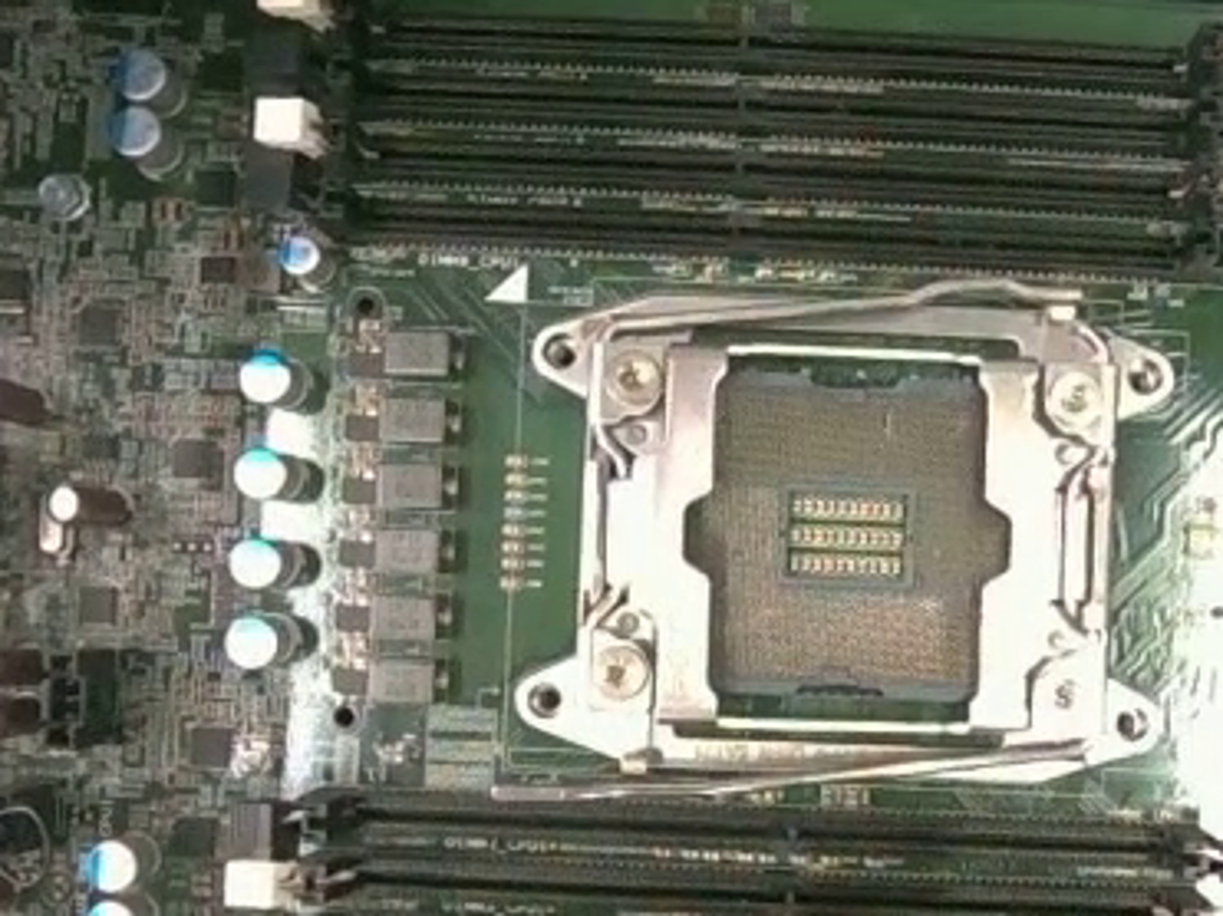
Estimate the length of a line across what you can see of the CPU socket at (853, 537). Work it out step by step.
Actual size ≈ 8.3 cm
Edges: (585, 537), (1109, 537)
Size in pixels = 1109 − 585 = 524 px
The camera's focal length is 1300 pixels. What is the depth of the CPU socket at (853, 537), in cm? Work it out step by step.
Distance from the camera = focal length × actual size / size in pixels = 1300 × 8.3 / 524 = 20.6 cm
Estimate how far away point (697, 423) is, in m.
0.202
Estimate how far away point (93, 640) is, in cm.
21.0
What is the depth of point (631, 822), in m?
0.208
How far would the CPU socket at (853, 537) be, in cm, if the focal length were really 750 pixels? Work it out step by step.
Distance from the camera = focal length × actual size / size in pixels = 750 × 8.3 / 524 = 11.9 cm
